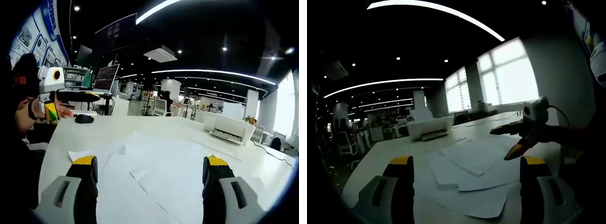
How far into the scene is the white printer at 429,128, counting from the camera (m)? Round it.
That's 0.8 m.
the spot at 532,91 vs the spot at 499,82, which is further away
Probably the spot at 499,82.
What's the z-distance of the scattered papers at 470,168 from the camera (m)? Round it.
0.3 m, roughly.
